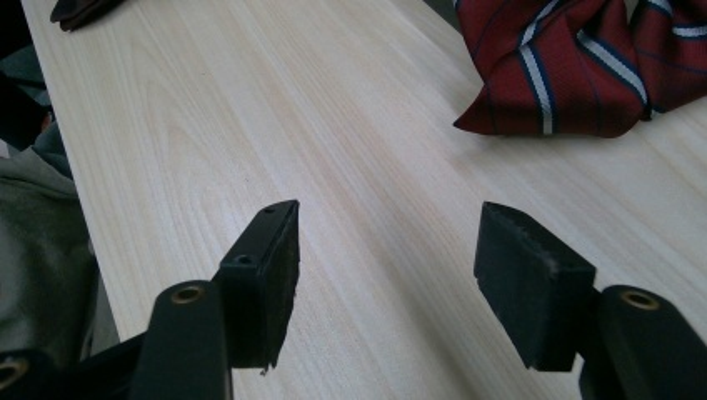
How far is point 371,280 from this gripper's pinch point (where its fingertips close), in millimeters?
56

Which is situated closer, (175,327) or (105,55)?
(175,327)

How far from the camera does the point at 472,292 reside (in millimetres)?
149

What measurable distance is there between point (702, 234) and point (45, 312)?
0.359m

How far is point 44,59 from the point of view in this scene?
263 mm

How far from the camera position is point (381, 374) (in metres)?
0.147

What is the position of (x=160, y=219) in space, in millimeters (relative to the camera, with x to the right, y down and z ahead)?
(-104, 11, 195)

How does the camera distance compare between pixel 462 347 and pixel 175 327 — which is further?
pixel 462 347

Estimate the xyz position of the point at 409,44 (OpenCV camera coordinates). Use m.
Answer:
(0.030, -0.083, 0.194)

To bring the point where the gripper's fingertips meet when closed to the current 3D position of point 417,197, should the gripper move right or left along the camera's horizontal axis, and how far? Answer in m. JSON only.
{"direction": "right", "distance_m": 0.021}

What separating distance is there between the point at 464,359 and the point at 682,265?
0.089 m

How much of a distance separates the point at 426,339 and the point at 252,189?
0.110 m

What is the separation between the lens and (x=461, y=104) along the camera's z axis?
176 millimetres

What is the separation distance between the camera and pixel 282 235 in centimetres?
8.4

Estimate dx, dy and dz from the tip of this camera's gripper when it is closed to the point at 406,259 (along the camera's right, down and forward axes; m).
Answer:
(0.014, 0.020, 0.047)

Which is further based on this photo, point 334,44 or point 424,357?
point 334,44

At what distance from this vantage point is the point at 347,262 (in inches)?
6.49

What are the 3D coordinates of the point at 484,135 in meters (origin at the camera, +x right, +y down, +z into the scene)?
(0.061, -0.030, 0.168)

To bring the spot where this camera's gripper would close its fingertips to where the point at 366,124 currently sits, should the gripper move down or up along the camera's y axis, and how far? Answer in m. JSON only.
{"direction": "up", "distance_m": 0.045}

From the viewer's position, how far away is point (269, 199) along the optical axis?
0.602ft

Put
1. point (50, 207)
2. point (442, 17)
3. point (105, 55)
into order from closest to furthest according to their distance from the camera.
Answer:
point (442, 17) → point (105, 55) → point (50, 207)

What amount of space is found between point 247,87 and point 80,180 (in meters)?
0.117

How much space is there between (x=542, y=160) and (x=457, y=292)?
6.9cm

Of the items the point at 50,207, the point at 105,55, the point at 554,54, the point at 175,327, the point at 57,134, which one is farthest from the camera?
the point at 57,134

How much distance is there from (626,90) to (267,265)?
0.497 ft

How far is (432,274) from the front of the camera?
0.508 ft

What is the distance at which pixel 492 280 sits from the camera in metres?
0.093
